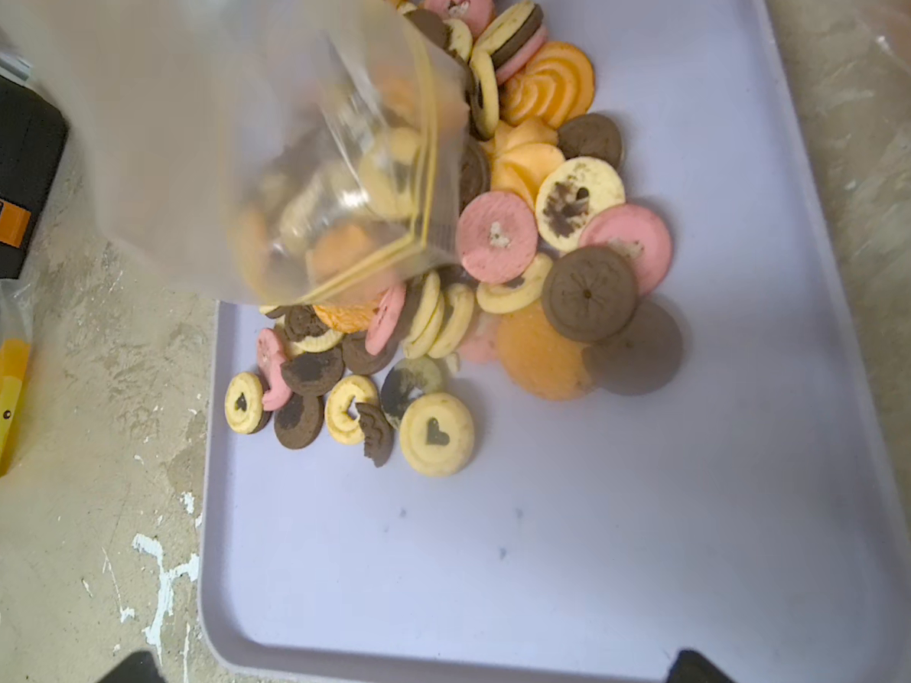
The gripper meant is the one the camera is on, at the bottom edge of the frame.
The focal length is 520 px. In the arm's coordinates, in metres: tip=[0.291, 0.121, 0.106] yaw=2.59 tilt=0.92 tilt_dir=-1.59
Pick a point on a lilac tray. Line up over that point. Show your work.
Lilac tray: pixel (554, 551)
Where the gripper would land: (570, 630)
Gap right in the image ≈ -0.004 m
Gap up in the image ≈ 0.023 m
Image right, in the arm's axes = (cos(yaw), sin(yaw)) = (cos(2.59), sin(2.59)) = (-0.852, 0.524)
Image up, in the arm's axes = (-sin(yaw), cos(yaw)) = (-0.524, -0.852)
Move = gap right * image right + gap up * image up = -0.004 * (-0.852, 0.524) + 0.023 * (-0.524, -0.852) = (-0.009, -0.022) m
Target = tip + move = (0.291, 0.121) + (-0.009, -0.022) = (0.282, 0.099) m
Length of the move = sqrt((-0.009)^2 + (-0.022)^2) = 0.024 m
Lined up to begin with (within 0.02 m)? 0.024 >= 0.02, so no
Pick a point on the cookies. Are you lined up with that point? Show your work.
Cookies: pixel (498, 238)
Where the gripper would land: (570, 630)
Gap right in the image ≈ -0.009 m
Gap up in the image ≈ 0.126 m
Image right, in the arm's axes = (cos(yaw), sin(yaw)) = (cos(2.59), sin(2.59)) = (-0.852, 0.524)
Image up, in the arm's axes = (-sin(yaw), cos(yaw)) = (-0.524, -0.852)
Move = gap right * image right + gap up * image up = -0.009 * (-0.852, 0.524) + 0.126 * (-0.524, -0.852) = (-0.058, -0.112) m
Target = tip + move = (0.291, 0.121) + (-0.058, -0.112) = (0.233, 0.009) m
Length of the move = sqrt((-0.058)^2 + (-0.112)^2) = 0.126 m
Lined up (within 0.02 m)? 0.126 >= 0.02, so no
